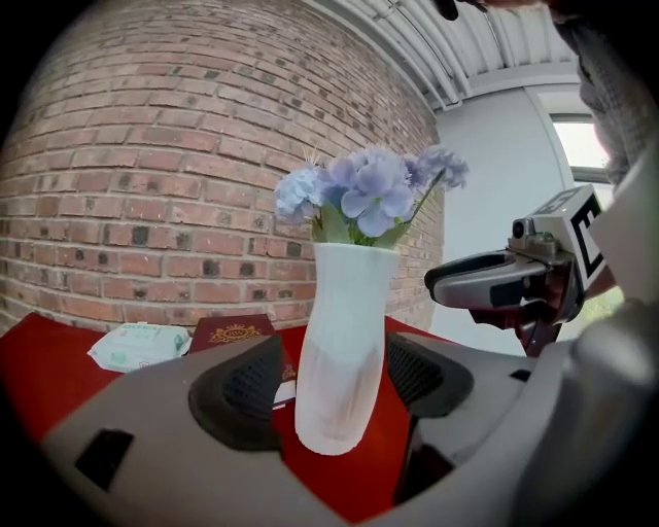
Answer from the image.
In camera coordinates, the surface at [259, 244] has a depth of 36.6 centimeters.
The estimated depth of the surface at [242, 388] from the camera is 5.1 centimeters.
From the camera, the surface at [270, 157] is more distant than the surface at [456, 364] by 30.6 centimeters.
